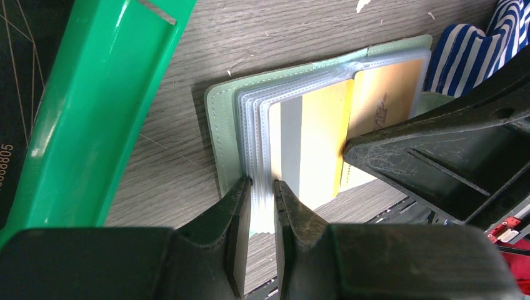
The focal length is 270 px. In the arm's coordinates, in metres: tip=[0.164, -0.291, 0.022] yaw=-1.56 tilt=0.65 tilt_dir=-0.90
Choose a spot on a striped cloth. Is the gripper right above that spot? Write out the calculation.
Striped cloth: at (472, 52)
Going straight down, the gripper lands at: (260, 184)
Gap right in the picture: about 0.152 m
Gap up in the picture: about 0.060 m
Picture right, in the arm's axes = (cos(yaw), sin(yaw)) = (cos(-1.56), sin(-1.56)) = (0.011, -1.000)
Picture up, in the arm's axes = (-sin(yaw), cos(yaw)) = (1.000, 0.011)
Move = gap right * picture right + gap up * picture up = 0.152 * (0.011, -1.000) + 0.060 * (1.000, 0.011) = (0.062, -0.151) m
Goal = tip + move = (0.164, -0.291) + (0.062, -0.151) = (0.226, -0.442) m
Length of the move = sqrt(0.062^2 + (-0.151)^2) = 0.163 m
Lined up (within 0.02 m)? 0.163 >= 0.02, so no
